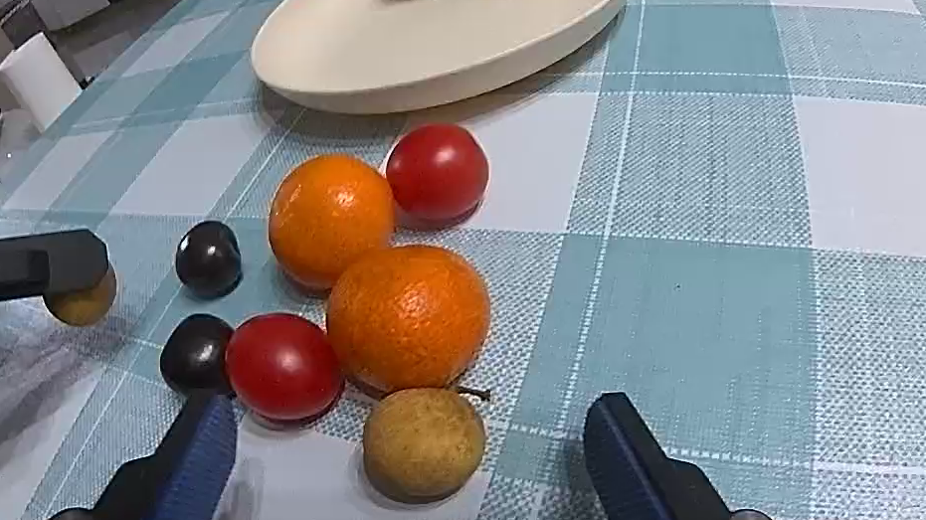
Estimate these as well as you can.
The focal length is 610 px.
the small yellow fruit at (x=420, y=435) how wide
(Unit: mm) 26 mm
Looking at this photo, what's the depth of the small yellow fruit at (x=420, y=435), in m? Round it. 0.12 m
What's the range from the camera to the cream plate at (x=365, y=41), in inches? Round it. 12 in
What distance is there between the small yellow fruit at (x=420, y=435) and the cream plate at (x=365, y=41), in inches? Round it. 9 in
